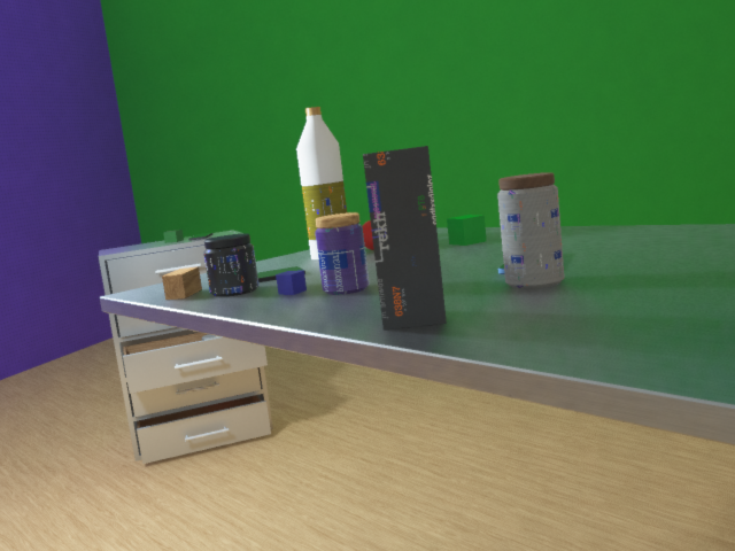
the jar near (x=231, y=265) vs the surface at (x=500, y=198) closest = the surface at (x=500, y=198)
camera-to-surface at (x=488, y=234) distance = 60.7 in
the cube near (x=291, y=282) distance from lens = 43.5 in
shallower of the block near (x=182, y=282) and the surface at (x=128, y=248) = the block near (x=182, y=282)
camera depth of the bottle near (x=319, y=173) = 56.6 in
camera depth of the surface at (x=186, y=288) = 47.1 in
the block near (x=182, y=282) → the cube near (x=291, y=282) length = 8.4 in
